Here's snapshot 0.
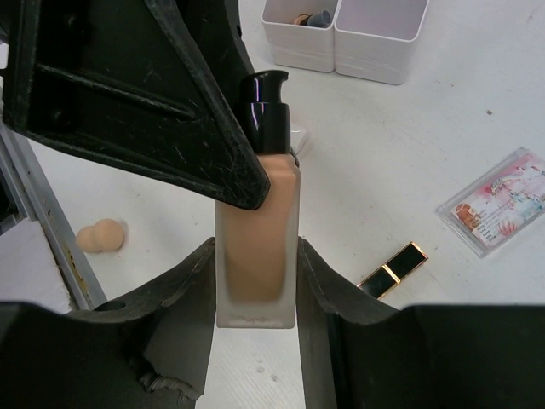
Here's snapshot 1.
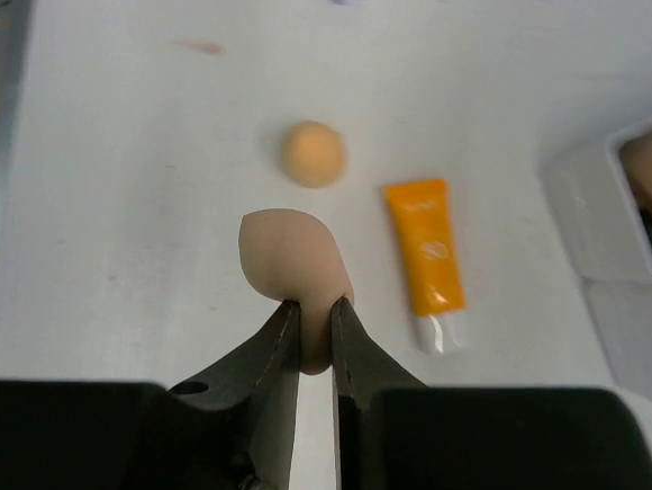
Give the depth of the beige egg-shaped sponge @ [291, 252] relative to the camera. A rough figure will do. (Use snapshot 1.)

14 cm

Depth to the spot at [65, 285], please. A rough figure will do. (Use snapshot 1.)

28 cm

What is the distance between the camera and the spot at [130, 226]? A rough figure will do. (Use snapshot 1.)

29 cm

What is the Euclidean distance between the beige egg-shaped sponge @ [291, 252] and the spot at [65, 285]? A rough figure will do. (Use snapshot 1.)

21 cm

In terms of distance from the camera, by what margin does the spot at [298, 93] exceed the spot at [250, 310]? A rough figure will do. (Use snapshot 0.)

31 cm

